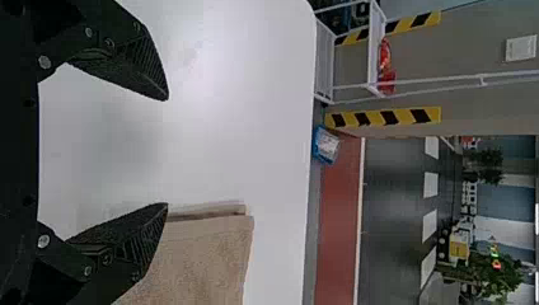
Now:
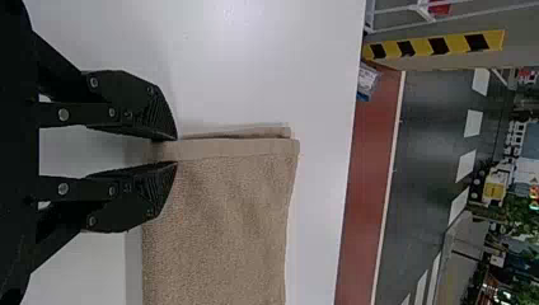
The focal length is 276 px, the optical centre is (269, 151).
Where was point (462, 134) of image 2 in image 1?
[421, 194]
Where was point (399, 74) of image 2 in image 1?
[359, 140]
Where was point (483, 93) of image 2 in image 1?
[435, 157]
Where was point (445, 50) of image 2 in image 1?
[395, 121]
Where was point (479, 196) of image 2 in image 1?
[446, 255]
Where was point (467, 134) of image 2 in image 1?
[426, 194]
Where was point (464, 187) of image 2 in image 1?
[431, 247]
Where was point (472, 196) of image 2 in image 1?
[439, 256]
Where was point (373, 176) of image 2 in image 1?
[342, 238]
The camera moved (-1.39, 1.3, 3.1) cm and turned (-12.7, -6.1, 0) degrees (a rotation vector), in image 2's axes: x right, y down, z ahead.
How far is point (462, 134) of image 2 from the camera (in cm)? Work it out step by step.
Same point in image 1: (421, 194)
Lens distortion: small
Without the rotation = (421, 194) rotated by (12.7, 6.1, 0) degrees = (460, 133)
Parallax in x = 460 − 462 = -2 px, too small to triangulate
Depth ≈ 525.0 cm
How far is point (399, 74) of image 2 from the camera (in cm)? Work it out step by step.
Same point in image 1: (359, 140)
Lens distortion: small
Without the rotation = (359, 140) rotated by (12.7, 6.1, 0) degrees = (397, 75)
Parallax in x = 397 − 399 = -2 px, too small to triangulate
Depth ≈ 265.0 cm
